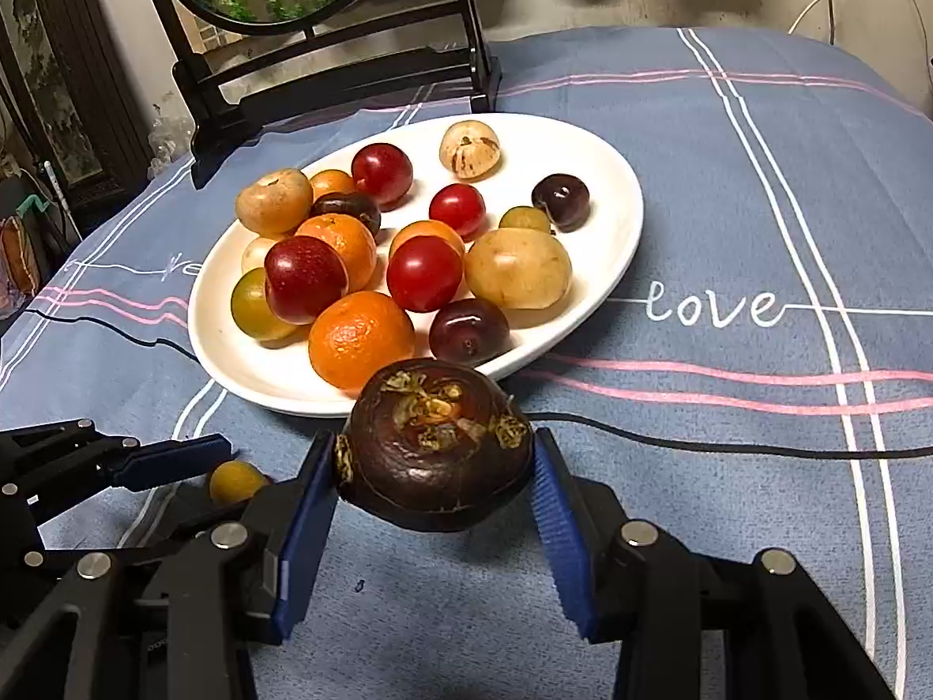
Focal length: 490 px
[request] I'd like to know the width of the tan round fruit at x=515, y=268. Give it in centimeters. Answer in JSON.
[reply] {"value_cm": 4.4}
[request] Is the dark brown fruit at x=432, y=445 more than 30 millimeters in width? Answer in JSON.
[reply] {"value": true}
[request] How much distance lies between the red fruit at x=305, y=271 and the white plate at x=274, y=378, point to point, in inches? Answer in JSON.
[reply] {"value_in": 2.3}
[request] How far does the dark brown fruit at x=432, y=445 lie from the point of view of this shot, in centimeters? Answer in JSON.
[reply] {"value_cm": 10.5}
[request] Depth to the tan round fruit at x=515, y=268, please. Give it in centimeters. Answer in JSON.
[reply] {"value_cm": 19.0}
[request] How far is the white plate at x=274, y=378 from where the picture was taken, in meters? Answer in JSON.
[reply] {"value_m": 0.226}
